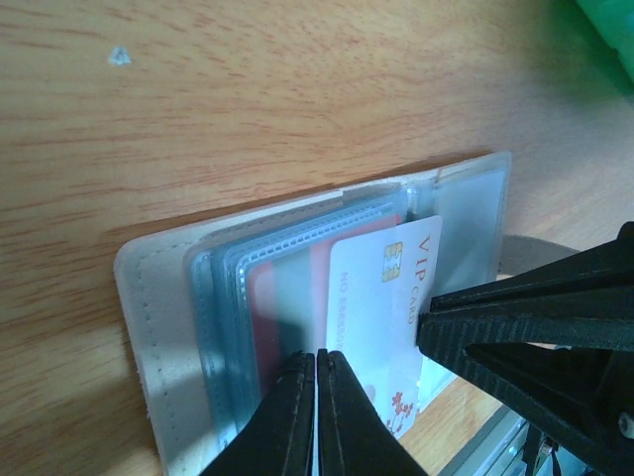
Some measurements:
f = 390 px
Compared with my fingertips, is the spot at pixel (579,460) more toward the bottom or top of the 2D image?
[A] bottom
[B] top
[A]
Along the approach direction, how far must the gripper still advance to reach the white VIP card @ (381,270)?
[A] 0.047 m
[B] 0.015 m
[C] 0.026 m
[C]
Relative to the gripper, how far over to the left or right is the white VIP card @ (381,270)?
0.019 m to the right
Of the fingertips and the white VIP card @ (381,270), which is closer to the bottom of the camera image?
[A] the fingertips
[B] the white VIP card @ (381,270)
[A]
